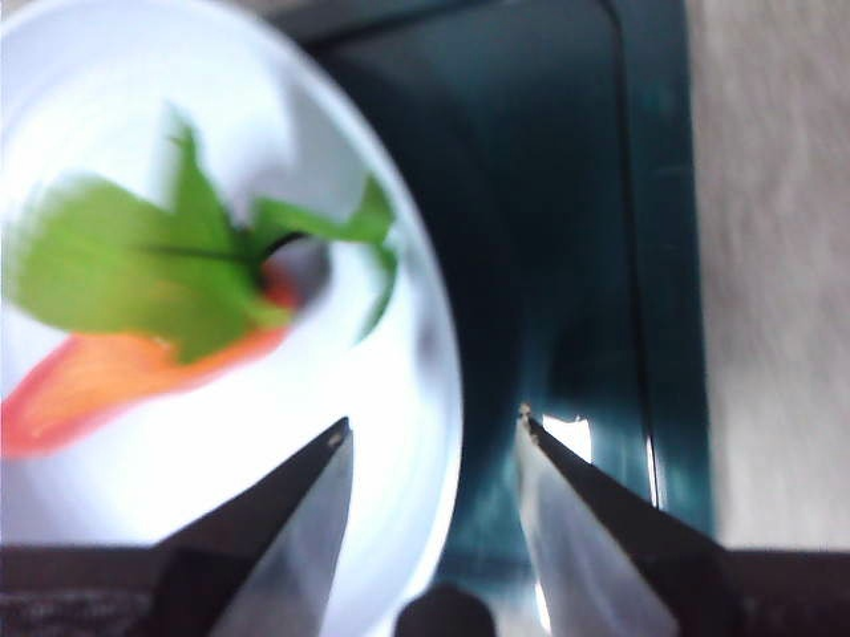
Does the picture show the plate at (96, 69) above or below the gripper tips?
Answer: In the picture, the plate at (96, 69) is above the gripper tips.
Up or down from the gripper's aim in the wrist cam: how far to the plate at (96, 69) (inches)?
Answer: A correction of 3.0 inches up.
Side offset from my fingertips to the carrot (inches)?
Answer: About 4.0 inches left, I think.
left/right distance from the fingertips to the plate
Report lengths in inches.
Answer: 4.0 inches left to line up with the plate.
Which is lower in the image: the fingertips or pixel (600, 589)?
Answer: Pixel (600, 589) is lower in the image.
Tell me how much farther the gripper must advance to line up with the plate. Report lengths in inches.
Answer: 3.6 inches in the pointing direction.
